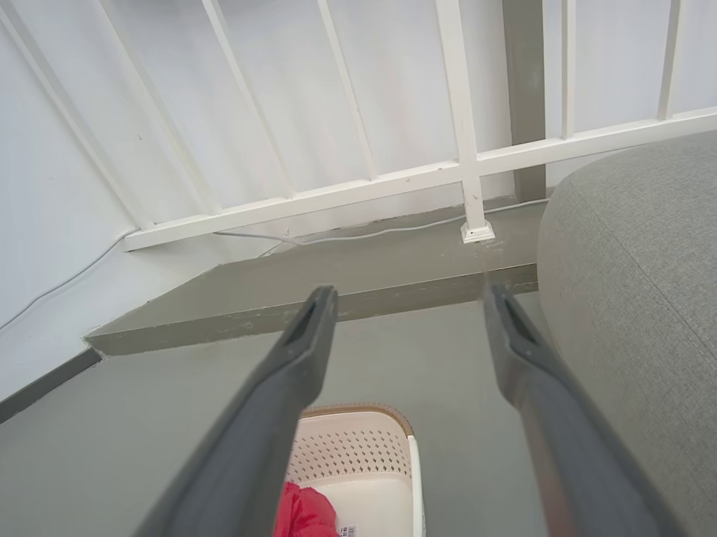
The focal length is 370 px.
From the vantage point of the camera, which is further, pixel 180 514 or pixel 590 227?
pixel 590 227

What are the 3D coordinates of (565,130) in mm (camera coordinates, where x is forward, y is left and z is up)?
(687, -411, 275)

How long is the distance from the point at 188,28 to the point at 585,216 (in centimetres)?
96.9

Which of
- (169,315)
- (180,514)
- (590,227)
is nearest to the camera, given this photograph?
(180,514)

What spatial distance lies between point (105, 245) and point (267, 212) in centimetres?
41.7

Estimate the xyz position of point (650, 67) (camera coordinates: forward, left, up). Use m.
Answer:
(0.757, -0.668, 0.465)

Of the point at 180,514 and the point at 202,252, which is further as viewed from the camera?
the point at 202,252

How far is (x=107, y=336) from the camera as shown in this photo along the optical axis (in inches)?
38.16

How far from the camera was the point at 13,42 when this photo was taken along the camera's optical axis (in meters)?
0.738

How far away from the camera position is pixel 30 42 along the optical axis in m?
0.739

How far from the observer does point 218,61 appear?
3.019 feet

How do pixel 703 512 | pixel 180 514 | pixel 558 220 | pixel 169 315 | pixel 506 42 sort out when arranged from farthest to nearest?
pixel 169 315
pixel 506 42
pixel 558 220
pixel 703 512
pixel 180 514

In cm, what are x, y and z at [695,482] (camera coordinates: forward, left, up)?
(19.9, -20.8, -13.3)

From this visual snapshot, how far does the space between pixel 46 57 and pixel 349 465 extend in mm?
969

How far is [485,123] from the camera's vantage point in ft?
3.035

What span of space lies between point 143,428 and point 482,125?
3.392ft

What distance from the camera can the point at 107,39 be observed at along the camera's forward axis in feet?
2.646

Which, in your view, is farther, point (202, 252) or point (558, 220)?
point (202, 252)

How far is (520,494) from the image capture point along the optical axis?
0.444 m

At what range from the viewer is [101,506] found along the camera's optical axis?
0.637 meters

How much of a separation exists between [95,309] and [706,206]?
3.904 ft

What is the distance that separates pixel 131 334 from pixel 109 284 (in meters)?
0.141

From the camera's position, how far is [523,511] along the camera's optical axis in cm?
42.7
